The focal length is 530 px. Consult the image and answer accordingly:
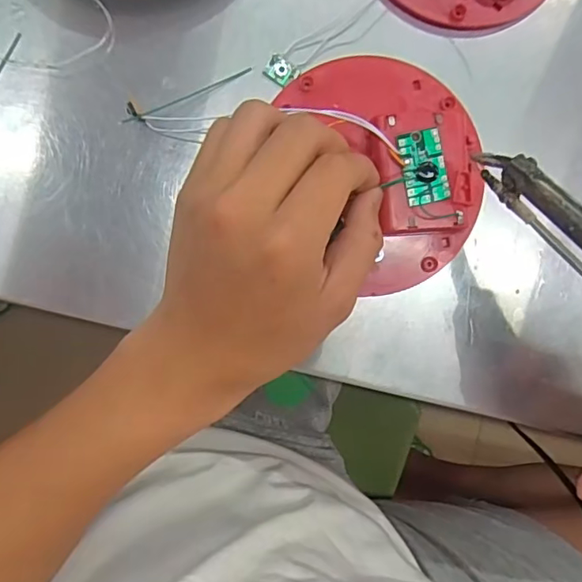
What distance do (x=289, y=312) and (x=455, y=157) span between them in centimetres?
12.5

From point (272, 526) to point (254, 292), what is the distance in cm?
20.0

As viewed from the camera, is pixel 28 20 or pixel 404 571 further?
pixel 404 571

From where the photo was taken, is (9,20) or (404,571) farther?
(404,571)

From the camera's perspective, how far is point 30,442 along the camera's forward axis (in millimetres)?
250

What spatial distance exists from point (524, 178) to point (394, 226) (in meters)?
0.068

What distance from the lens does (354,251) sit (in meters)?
0.246

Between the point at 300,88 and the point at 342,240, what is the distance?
91 millimetres

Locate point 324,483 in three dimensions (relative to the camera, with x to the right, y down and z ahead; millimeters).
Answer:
(26, 146, 407)

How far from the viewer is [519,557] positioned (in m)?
0.482

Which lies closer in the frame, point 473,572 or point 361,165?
point 361,165

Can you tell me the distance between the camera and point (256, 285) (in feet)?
0.688

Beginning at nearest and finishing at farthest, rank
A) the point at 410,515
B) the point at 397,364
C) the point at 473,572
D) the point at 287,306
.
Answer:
the point at 287,306
the point at 397,364
the point at 473,572
the point at 410,515

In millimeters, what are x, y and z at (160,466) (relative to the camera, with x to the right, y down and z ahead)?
(-89, 120, 367)

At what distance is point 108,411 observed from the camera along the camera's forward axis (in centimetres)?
24.0

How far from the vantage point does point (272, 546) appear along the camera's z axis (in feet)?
1.088

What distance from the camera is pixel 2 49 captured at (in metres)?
0.278

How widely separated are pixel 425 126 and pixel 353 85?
4.7 centimetres

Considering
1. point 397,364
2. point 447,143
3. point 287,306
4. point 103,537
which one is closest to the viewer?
point 287,306

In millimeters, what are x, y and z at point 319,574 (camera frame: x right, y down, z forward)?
(17, 173, 326)

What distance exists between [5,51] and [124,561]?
30.4 centimetres

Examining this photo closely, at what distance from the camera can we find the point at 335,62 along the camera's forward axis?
28.4cm

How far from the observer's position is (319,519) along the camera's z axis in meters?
0.363
